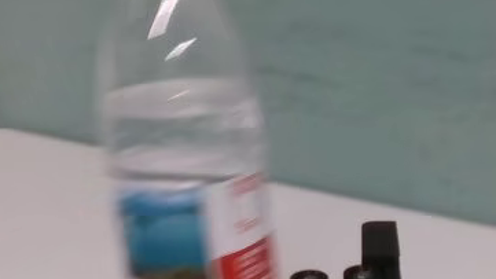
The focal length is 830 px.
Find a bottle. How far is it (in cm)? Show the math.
Pixel: (180, 113)
Opposite edges: (113, 180), (262, 165)
Size in pixels = √((262 − 113)² + (180 − 165)²) = 150 px
Real size ≈ 5.8 cm
Depth = focal length × real size ÷ size in pixels = 830 × 5.8 ÷ 150 = 32.1 cm
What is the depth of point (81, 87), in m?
0.88
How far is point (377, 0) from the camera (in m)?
0.61
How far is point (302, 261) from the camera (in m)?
0.55
